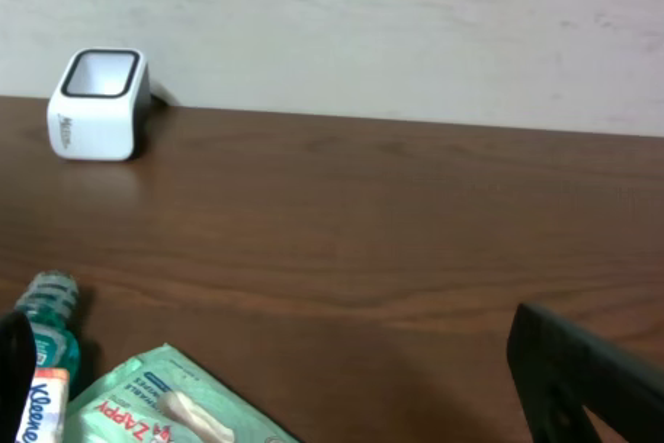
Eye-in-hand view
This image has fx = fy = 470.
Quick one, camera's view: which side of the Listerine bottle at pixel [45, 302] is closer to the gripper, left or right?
right
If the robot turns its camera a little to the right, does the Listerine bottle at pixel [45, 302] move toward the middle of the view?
no
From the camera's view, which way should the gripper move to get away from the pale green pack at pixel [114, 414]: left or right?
right
